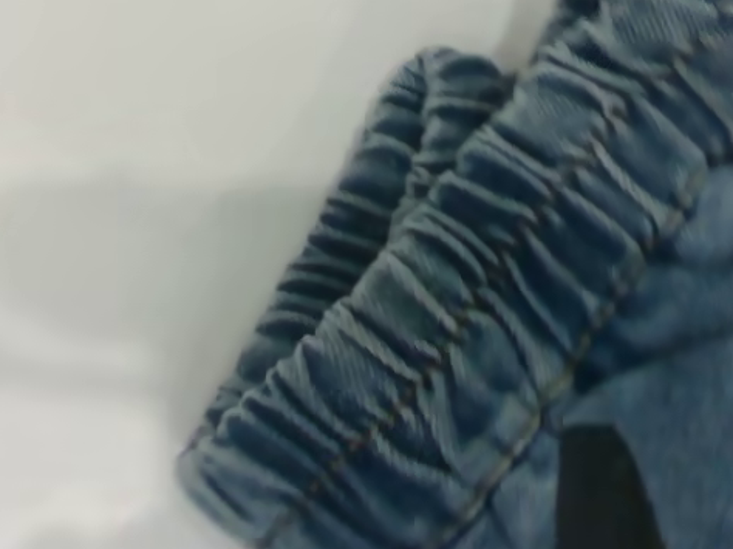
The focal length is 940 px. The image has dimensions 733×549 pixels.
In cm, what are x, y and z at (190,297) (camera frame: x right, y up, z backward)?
(-3.3, -0.4, -18.2)

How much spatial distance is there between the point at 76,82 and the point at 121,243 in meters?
0.032

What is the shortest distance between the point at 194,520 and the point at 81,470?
22mm

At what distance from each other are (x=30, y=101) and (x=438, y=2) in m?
0.087

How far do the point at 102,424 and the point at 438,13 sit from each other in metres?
0.110

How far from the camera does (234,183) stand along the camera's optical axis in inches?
7.39

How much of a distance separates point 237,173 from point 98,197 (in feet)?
0.086

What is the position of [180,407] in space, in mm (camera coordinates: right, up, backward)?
(-34, -25, -178)

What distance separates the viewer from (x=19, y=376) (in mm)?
170

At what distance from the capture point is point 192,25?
189mm

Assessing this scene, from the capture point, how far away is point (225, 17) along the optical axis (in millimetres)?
192

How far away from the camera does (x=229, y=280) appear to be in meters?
0.184

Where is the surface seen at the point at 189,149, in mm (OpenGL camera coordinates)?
(-34, 24, -186)

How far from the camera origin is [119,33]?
18.5cm

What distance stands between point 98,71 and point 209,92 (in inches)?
0.81

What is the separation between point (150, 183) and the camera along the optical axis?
0.184m

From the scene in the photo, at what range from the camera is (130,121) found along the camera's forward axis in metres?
0.185

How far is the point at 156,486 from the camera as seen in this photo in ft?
0.570
